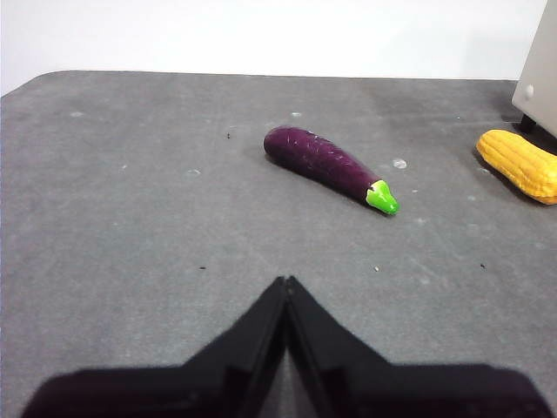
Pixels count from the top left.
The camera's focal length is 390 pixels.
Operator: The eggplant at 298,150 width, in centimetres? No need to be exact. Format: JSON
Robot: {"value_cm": 4}
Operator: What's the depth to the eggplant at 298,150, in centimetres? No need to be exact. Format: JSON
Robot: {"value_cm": 41}
